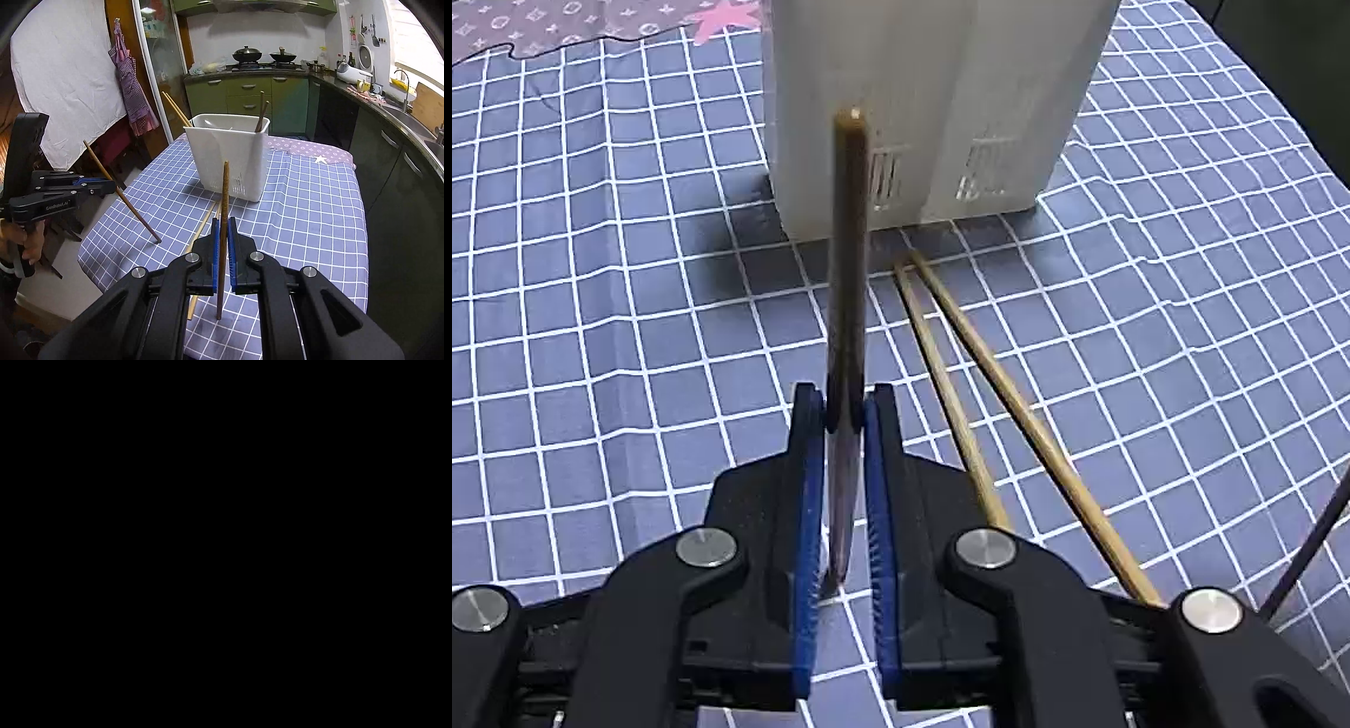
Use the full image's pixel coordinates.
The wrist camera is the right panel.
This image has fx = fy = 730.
Of the white utensil holder at x=940, y=49 and the table at x=563, y=308, which is a longer way from the camera? the table
I'm wondering how far the white utensil holder at x=940, y=49 is from the table at x=563, y=308. Give it in millimetres. 199 millimeters
I'd like the distance from the camera to the point at x=774, y=294. Give it in millimetres. 321 millimeters
Which lies at a shorter distance from the camera: the point at x=1238, y=348 or the point at x=643, y=43? the point at x=1238, y=348
What distance separates the point at x=677, y=575 from the camera? Give it in millimetres. 78 millimeters
When you look at this picture and think about how far things are from the camera, which would you say is nearer, the point at x=1337, y=416 or the point at x=1080, y=39? the point at x=1080, y=39
